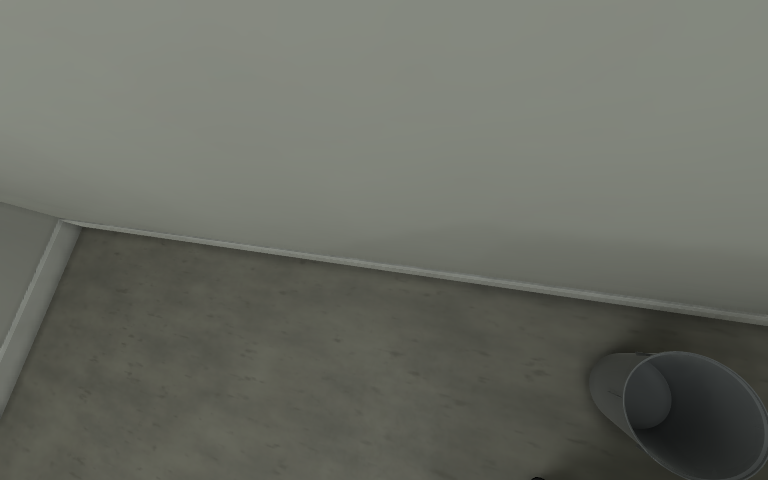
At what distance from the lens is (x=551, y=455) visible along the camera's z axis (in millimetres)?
872

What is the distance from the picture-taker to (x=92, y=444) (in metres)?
1.27

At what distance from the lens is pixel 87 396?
1.35m

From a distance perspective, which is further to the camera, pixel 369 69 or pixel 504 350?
pixel 504 350

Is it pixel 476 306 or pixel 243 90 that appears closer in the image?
pixel 243 90

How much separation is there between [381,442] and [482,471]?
312mm

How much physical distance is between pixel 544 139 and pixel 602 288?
29.05 inches

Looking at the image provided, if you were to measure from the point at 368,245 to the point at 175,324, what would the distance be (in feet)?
3.45

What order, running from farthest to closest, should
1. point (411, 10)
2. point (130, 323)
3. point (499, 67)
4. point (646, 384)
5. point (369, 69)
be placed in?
point (130, 323)
point (646, 384)
point (369, 69)
point (499, 67)
point (411, 10)

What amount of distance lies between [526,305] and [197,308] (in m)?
1.31

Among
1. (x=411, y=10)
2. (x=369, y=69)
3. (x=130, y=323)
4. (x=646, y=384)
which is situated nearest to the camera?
(x=411, y=10)

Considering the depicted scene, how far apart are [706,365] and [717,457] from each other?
184 millimetres

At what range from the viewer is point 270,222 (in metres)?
0.78

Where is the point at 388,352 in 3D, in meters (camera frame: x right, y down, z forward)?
(0.016, 0.390, 1.065)

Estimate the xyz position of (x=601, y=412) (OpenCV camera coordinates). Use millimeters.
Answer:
(615, 488, 869)

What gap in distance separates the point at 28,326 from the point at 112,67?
200.8cm

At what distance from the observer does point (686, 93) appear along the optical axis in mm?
195

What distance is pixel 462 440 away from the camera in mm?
938

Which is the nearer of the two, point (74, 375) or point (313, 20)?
point (313, 20)

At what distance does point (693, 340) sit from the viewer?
0.86m

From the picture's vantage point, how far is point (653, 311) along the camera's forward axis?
0.90 meters

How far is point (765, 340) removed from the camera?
32.30 inches

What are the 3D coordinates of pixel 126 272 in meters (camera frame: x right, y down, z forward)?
(-1.244, 0.157, 1.485)
